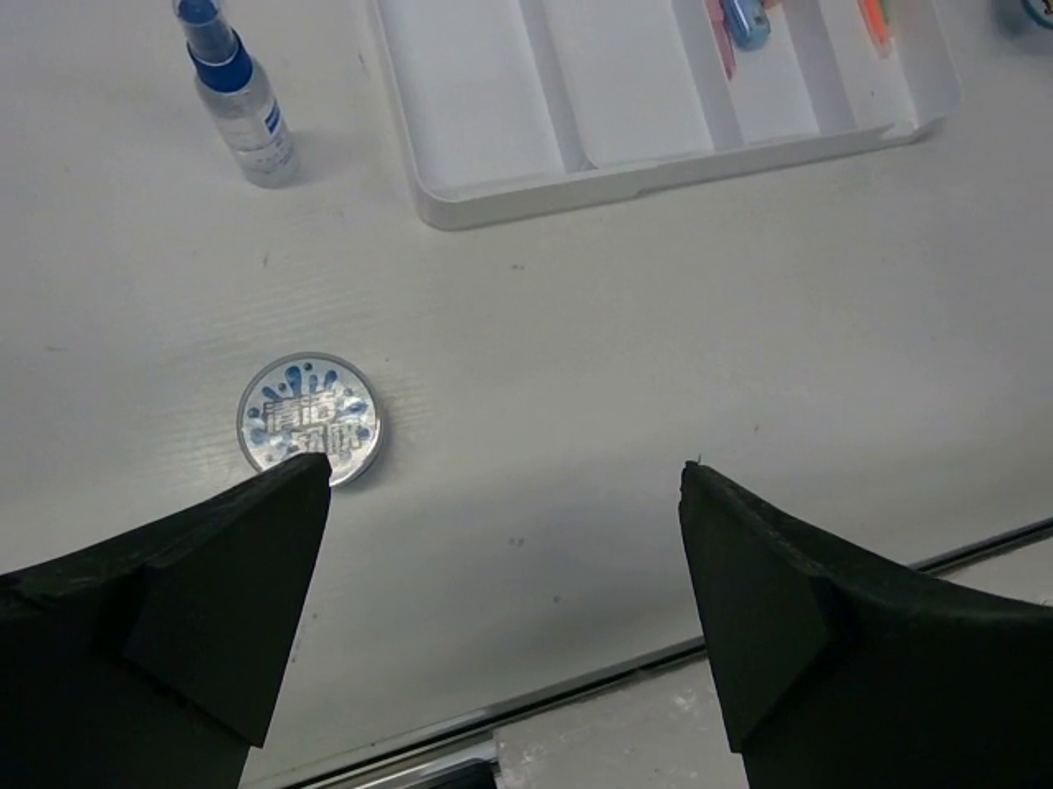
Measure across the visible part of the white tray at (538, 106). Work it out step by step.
Real size ≈ 35.7 cm
Opposite edges: (397, 115), (945, 115)
Size in the image = 945 − 397 = 548 px
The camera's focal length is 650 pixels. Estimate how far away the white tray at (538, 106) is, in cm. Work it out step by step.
Depth = focal length × real size / size in the image = 650 × 35.7 / 548 = 42.3 cm
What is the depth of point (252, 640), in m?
0.110
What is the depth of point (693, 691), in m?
0.370
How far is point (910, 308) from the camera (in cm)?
42.9
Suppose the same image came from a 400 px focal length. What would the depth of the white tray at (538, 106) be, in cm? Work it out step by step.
Depth = focal length × real size / size in the image = 400 × 35.7 / 548 = 26.1 cm
